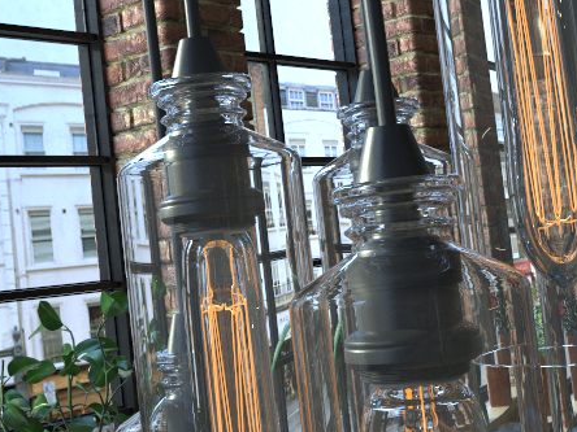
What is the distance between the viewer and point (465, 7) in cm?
45

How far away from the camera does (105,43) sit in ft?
10.3

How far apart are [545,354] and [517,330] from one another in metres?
0.09

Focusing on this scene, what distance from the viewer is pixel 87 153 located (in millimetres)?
3101

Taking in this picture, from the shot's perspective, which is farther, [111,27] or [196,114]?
[111,27]

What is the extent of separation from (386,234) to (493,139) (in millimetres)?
103

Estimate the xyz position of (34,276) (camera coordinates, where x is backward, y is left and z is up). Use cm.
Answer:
(-292, 65, -16)

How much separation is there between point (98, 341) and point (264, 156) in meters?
2.28

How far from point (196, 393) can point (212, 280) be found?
0.14 feet

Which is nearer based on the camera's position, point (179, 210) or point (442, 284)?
point (442, 284)

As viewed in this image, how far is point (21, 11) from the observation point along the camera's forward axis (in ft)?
9.77

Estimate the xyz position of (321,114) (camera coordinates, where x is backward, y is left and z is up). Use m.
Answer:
(-3.95, -0.11, 0.35)

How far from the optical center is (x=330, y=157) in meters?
3.91

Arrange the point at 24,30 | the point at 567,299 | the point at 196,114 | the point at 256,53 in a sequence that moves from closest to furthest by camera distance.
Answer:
1. the point at 567,299
2. the point at 196,114
3. the point at 24,30
4. the point at 256,53

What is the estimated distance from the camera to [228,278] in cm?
44

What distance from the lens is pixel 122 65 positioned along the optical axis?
309 cm

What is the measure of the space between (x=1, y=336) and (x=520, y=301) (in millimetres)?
2602

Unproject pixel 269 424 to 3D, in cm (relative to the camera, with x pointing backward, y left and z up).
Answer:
(-44, 1, -8)

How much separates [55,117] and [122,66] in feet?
0.76

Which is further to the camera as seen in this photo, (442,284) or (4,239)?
(4,239)

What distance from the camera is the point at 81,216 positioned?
306 centimetres

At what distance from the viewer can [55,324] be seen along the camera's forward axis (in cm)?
279

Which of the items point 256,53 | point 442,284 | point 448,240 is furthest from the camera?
point 256,53
